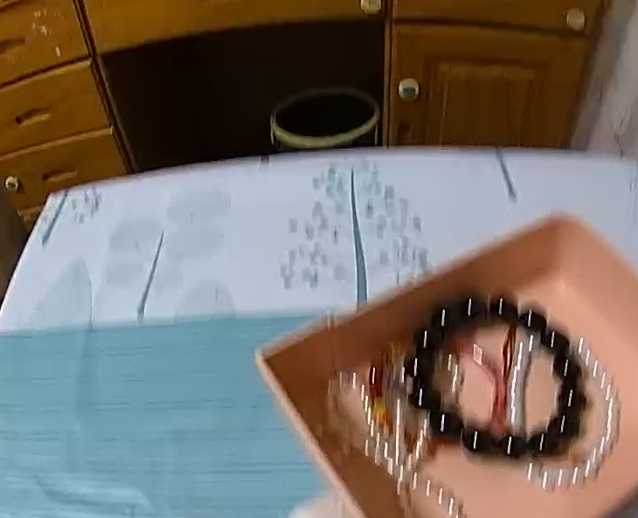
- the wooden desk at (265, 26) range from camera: 82 centimetres
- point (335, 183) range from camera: 36 centimetres
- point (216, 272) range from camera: 31 centimetres
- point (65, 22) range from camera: 79 centimetres
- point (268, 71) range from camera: 127 centimetres
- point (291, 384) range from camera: 23 centimetres
